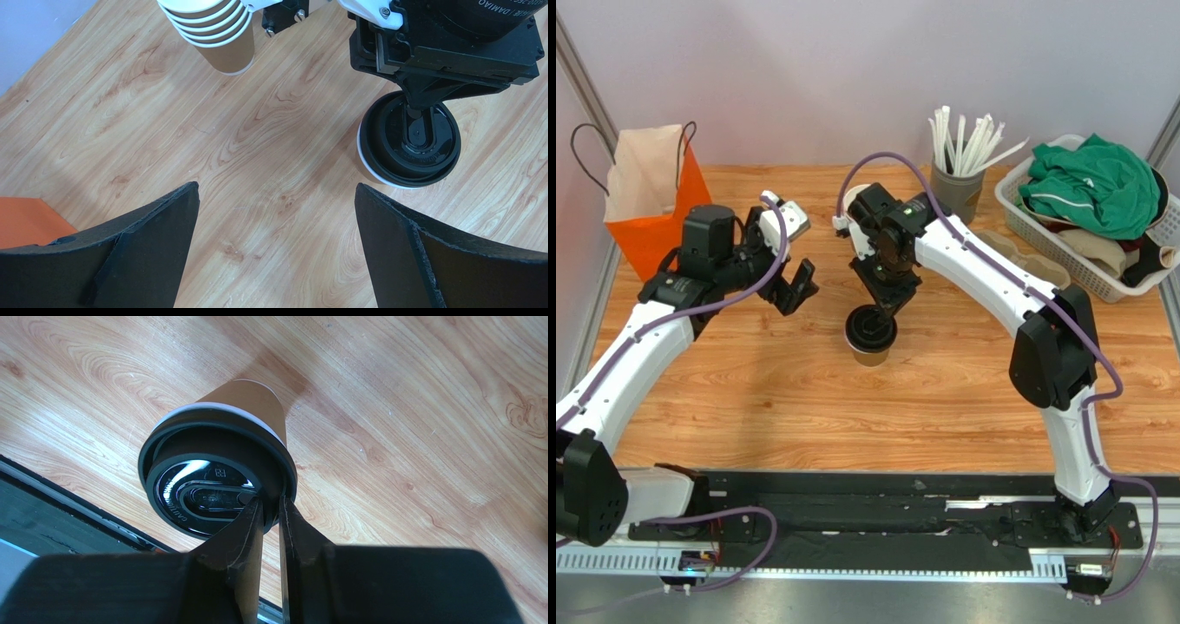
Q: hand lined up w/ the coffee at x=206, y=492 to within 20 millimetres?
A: no
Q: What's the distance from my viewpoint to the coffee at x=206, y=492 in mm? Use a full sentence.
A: The camera is separated from the coffee at x=206, y=492 by 147 millimetres.
